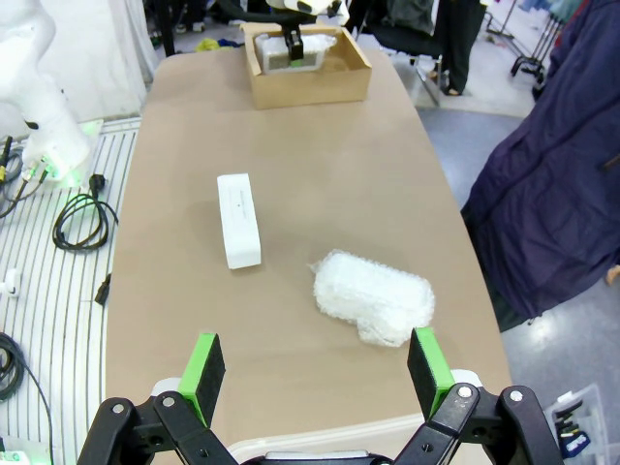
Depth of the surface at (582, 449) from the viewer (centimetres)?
107.7
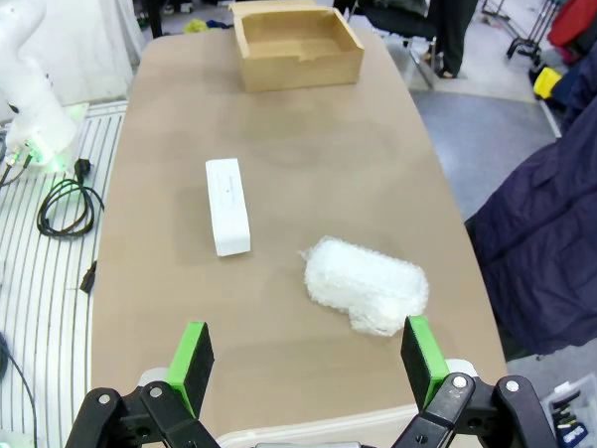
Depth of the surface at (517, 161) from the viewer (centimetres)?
193.4
